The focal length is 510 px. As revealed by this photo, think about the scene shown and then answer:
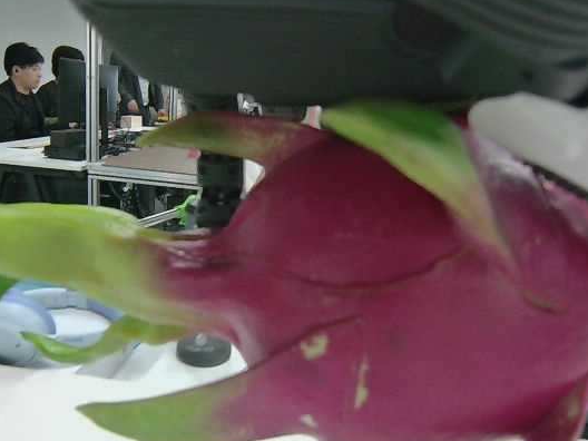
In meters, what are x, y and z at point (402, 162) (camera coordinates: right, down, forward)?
(0.019, -0.010, 0.091)

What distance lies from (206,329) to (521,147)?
0.255ft

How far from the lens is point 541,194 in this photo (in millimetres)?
97

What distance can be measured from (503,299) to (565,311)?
0.038 ft

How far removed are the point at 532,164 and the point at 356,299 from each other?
0.133ft

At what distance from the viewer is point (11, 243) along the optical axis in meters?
0.120

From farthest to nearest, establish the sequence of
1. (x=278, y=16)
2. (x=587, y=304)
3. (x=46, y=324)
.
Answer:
(x=46, y=324) → (x=587, y=304) → (x=278, y=16)

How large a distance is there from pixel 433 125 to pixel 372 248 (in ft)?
0.085

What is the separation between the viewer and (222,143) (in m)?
0.120

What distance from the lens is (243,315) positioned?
11.1 centimetres

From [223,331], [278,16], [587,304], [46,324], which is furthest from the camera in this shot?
[46,324]

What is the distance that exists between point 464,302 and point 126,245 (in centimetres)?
7.3

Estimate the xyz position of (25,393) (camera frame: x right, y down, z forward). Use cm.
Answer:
(-26.6, 17.1, 49.9)

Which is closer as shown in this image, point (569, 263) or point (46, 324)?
point (569, 263)

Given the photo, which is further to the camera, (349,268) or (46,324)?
(46,324)

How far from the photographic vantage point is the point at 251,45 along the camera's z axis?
0.084 m

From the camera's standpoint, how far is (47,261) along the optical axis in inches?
4.69

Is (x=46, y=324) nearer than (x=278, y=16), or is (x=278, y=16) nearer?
(x=278, y=16)

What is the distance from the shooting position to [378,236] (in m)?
0.100

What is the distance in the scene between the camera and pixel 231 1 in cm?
7.6

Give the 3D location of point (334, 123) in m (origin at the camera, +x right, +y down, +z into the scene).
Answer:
(0.007, -0.018, 0.095)

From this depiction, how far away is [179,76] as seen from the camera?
0.095 metres

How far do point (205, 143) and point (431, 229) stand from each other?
56 mm
